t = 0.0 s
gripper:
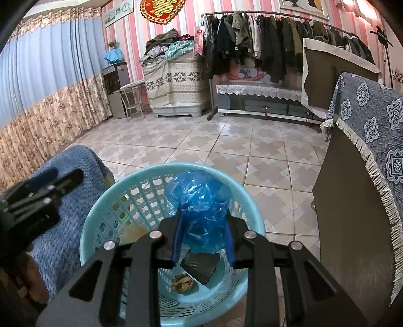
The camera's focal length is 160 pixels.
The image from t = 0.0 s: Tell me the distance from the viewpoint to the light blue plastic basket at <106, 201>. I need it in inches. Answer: 8.5
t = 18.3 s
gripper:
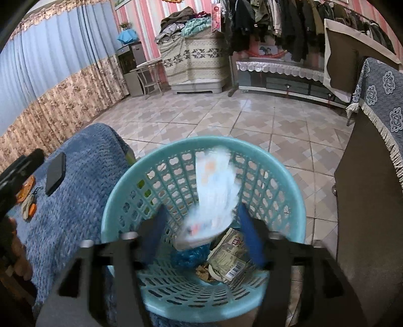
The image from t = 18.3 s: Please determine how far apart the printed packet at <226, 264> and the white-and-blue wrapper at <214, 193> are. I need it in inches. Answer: 6.6
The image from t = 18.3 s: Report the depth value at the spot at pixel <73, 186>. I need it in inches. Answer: 9.1
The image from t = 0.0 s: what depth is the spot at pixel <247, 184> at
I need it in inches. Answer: 35.9
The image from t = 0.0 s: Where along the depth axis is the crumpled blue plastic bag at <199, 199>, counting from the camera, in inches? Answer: 4.3
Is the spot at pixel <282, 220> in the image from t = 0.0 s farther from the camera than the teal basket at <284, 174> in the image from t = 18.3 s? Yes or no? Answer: Yes.
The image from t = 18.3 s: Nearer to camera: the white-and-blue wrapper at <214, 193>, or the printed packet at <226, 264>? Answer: white-and-blue wrapper
